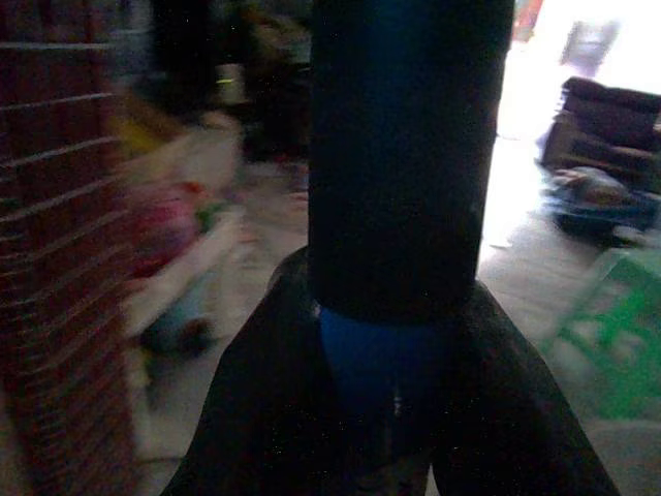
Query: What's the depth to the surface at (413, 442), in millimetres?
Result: around 66 mm
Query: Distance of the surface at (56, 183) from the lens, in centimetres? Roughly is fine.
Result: around 42 cm
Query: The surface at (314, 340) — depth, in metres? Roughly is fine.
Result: around 0.06 m
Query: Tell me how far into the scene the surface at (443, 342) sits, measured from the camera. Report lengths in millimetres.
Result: around 61 mm
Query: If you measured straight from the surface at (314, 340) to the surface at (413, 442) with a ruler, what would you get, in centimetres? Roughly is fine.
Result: around 2 cm
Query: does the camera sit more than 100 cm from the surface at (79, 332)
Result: no
